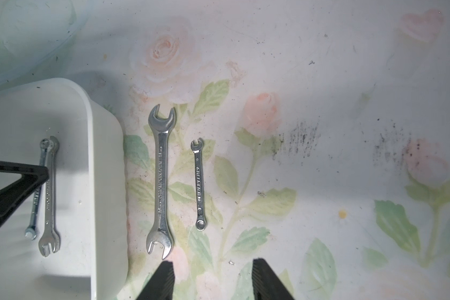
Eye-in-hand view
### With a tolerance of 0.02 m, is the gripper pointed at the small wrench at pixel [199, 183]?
No

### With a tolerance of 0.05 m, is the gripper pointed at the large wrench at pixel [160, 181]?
No

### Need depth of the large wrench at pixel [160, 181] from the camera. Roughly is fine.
0.22 m

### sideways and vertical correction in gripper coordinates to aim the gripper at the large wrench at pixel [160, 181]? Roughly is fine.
Left: 0.06 m, down: 0.03 m

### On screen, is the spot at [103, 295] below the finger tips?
Yes

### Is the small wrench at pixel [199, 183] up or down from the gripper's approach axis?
Down

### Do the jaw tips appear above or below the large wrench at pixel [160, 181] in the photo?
Below

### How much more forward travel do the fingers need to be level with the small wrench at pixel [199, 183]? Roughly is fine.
0.12 m

